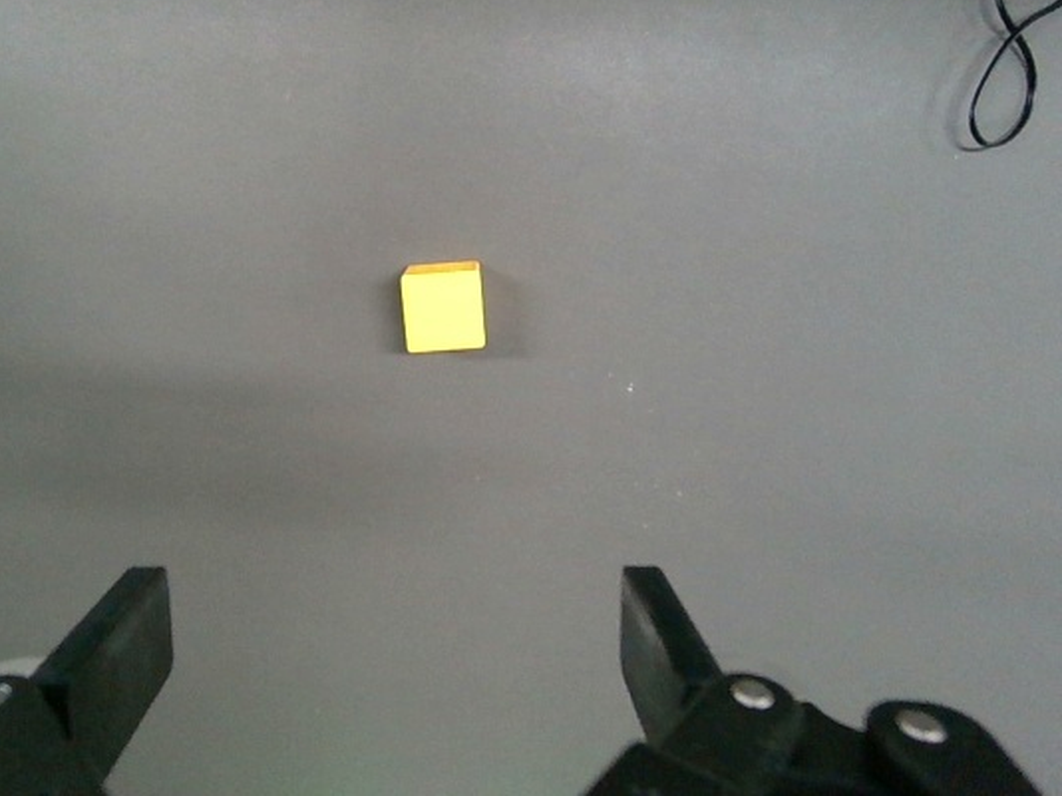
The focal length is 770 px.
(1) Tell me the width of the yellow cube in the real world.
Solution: 4.9 cm
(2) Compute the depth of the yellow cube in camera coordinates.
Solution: 49.0 cm
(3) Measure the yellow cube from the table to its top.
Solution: 5.2 cm
